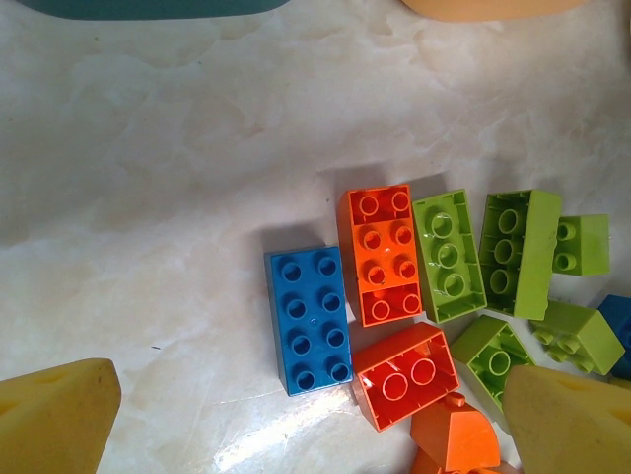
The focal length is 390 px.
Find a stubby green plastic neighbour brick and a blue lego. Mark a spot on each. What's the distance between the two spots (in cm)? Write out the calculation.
Stubby green plastic neighbour brick: at (452, 286), depth ≈ 20.3 cm
Blue lego: at (306, 283), depth ≈ 17.1 cm
Difference in the image plane ≈ 7.6 cm
Depth difference = 20.3 - 17.1 = 3.2 cm
Total distance = √(difference in the image plane² + depth difference²) = √(7.6² + 3.2²) = 8.2 cm
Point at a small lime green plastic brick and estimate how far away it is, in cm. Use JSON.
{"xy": [575, 333], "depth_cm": 20.1}
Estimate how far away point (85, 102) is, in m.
0.163
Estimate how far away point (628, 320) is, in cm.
23.0
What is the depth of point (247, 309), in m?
0.184
